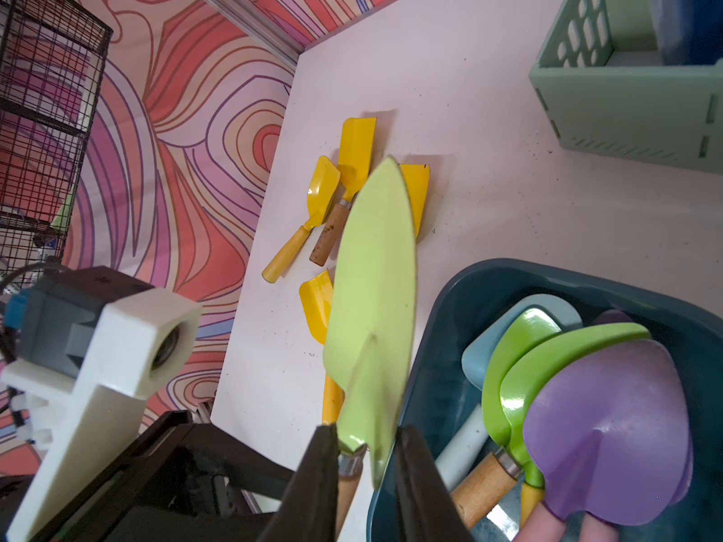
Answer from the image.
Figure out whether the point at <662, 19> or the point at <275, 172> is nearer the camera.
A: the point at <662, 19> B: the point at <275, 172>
A

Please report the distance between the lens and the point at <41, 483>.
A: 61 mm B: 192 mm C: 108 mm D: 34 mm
C

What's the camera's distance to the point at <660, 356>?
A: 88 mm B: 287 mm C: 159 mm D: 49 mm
C

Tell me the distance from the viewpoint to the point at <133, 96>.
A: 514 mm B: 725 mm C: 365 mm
A

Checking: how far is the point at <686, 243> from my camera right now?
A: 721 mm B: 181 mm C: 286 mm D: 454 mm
B

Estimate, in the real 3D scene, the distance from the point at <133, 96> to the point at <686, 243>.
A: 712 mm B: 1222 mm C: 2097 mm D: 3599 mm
A

